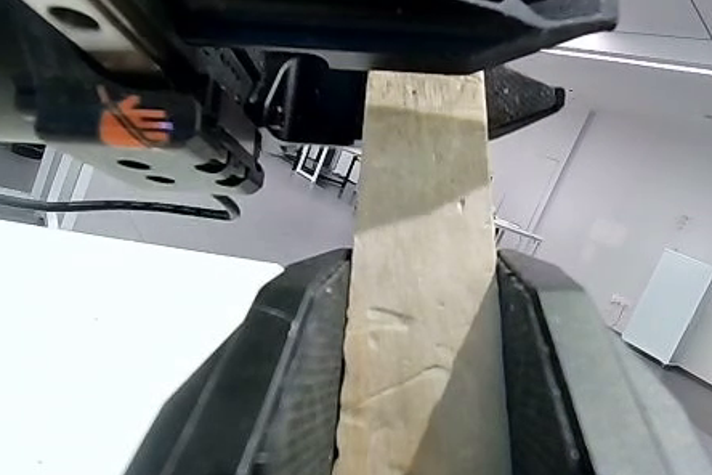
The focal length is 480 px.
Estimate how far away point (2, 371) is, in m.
0.367
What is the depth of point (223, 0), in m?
0.086
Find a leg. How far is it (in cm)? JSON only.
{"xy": [417, 427], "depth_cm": 7.9}
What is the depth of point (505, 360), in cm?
8.2
